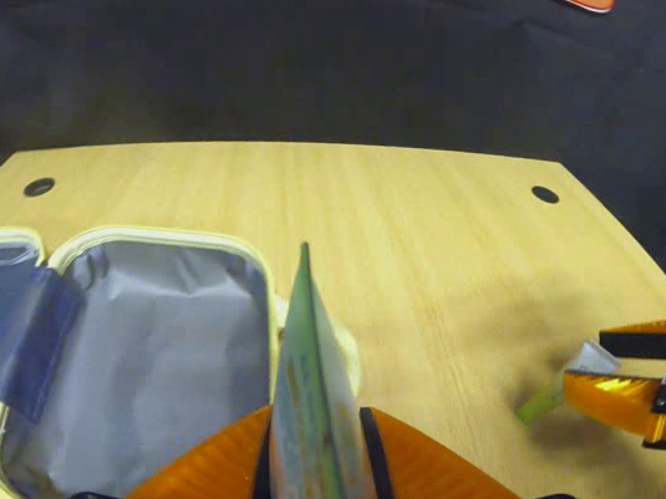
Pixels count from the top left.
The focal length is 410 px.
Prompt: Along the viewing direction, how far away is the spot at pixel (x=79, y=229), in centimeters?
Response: 46.9 centimeters

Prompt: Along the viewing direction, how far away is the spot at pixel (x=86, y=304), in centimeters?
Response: 35.8 centimeters

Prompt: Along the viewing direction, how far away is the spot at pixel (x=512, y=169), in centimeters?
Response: 73.8 centimeters

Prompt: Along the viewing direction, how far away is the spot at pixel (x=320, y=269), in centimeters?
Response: 46.4 centimeters

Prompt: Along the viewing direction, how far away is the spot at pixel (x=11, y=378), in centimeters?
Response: 22.1 centimeters

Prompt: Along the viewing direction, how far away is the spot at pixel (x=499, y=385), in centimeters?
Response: 35.6 centimeters

